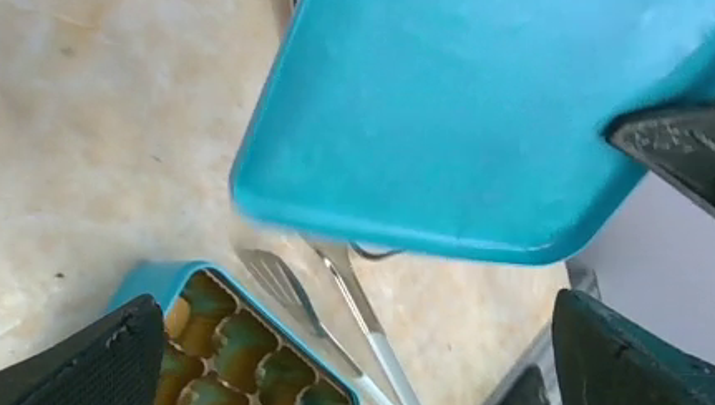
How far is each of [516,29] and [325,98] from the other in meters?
0.075

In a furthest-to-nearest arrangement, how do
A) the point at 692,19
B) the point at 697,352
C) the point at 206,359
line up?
1. the point at 697,352
2. the point at 206,359
3. the point at 692,19

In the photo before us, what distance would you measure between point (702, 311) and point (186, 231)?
0.712 m

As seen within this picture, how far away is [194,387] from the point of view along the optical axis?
420mm

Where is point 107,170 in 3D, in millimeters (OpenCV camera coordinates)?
(-152, -20, 435)

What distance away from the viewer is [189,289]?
43.3cm

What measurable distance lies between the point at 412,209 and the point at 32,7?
254 mm

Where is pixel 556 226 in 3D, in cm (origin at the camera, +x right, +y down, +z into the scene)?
(9.8, 1.2, 35.2)

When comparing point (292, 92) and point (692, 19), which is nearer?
point (292, 92)

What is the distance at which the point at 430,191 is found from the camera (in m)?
0.313

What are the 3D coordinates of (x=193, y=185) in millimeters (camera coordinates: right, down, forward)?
(-110, -12, 482)

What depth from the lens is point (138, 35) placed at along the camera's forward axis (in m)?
0.460

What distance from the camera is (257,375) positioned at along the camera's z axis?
1.501 ft

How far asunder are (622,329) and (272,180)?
7.24 inches

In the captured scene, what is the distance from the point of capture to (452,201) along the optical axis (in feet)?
1.054

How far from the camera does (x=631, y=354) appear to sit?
10.7 cm

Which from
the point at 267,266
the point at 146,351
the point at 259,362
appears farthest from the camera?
the point at 267,266

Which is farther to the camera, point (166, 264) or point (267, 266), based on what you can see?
point (267, 266)

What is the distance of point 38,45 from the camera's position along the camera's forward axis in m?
0.408

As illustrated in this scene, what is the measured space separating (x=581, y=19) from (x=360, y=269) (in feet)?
1.214

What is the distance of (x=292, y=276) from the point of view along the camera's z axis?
0.522 meters

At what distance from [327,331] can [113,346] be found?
0.456m

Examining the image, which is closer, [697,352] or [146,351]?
[146,351]
